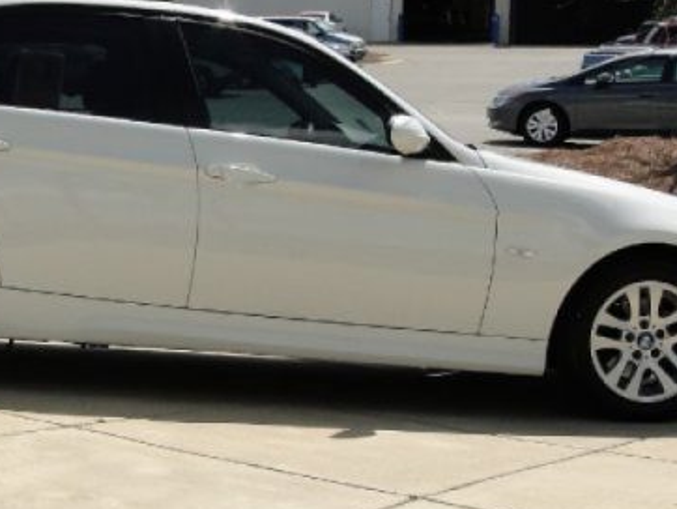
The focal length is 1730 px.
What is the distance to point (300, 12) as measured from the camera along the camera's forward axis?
76.4 metres

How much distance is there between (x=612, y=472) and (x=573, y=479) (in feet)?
0.79

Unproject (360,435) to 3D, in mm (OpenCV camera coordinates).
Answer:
(82, 695, 6686)

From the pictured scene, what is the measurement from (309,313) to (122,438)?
3.65ft

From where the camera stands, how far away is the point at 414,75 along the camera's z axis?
51.2 m

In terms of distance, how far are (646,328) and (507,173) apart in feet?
2.85

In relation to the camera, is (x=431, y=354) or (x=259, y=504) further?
(x=431, y=354)

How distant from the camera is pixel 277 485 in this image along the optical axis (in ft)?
19.0

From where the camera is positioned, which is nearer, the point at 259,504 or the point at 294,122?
the point at 259,504

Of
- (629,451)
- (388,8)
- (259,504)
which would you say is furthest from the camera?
(388,8)

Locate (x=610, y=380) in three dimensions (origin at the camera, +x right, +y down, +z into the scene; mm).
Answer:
(1127, 525, 7321)

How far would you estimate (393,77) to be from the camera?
50.6m

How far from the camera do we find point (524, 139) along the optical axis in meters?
25.7

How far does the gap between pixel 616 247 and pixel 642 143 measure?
46.4ft

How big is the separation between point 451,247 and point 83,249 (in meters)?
1.50

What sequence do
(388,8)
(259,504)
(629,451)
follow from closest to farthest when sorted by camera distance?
(259,504)
(629,451)
(388,8)

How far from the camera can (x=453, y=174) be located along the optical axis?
7.19 m

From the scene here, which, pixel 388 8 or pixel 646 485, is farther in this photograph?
pixel 388 8

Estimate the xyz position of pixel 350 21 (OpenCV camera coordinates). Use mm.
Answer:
(529, -10399, 77558)

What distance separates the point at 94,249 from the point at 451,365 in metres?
1.55

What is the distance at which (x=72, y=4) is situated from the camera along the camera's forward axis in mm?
7246

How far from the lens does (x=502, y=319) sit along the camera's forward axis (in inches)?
283

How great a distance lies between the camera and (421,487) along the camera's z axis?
5907mm
